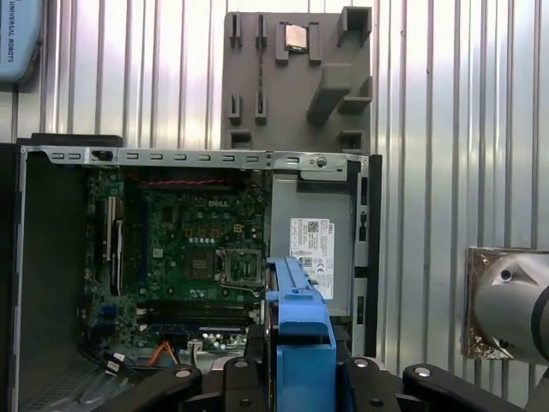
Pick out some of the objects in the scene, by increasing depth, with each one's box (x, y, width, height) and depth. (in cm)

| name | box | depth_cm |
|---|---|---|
| green computer motherboard | [84, 169, 185, 179] | 46.8 |
| silver CPU chip | [285, 24, 23, 28] | 47.3 |

